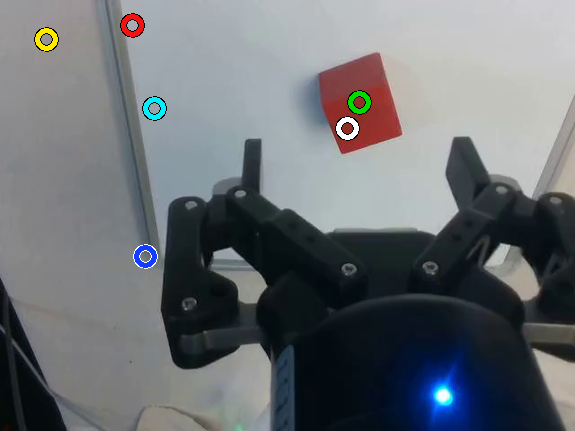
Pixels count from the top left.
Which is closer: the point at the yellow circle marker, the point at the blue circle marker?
The point at the yellow circle marker is closer to the camera.
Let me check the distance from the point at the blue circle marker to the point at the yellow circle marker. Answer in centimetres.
My estimate is 24.3 cm.
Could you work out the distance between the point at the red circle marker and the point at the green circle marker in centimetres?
Close to 18.0 cm.
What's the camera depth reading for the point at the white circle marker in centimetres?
Estimated at 40.7 cm.
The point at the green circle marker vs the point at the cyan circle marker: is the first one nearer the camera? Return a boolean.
true
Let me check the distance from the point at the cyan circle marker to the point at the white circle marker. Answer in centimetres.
approx 16.7 cm
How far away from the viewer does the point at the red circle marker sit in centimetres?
Close to 41.1 cm.
